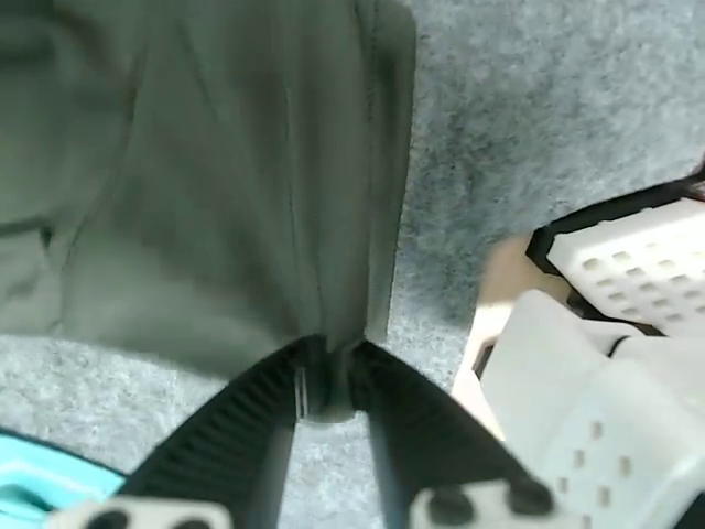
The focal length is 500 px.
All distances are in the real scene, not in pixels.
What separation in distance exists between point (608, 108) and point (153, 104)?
140mm

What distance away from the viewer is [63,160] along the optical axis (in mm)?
132

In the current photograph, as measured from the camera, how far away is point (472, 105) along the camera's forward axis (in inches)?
6.12

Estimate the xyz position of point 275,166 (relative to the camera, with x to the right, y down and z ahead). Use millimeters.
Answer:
(-18, -25, 135)

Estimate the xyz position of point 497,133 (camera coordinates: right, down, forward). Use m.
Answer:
(0.050, -0.040, 0.162)

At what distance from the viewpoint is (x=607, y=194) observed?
18.0 cm

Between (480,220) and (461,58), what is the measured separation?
0.06 m

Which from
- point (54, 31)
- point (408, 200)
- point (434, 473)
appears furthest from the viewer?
point (408, 200)

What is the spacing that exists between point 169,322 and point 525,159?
0.416 feet

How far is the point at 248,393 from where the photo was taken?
0.11 meters

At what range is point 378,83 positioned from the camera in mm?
135

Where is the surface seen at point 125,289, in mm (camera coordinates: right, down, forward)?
(-64, 9, 147)

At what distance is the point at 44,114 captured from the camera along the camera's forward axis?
0.13m

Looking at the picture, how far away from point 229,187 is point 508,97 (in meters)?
0.09

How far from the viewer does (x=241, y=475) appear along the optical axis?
3.38 inches

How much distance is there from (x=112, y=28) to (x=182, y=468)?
0.331ft

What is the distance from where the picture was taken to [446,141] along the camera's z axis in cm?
16.0

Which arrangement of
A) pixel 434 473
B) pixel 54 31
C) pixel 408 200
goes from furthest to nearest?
pixel 408 200 > pixel 54 31 > pixel 434 473

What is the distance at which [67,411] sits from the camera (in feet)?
0.60

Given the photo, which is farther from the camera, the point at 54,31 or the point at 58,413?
the point at 58,413

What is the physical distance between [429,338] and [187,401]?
9.5 centimetres

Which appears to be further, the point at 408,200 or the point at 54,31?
the point at 408,200
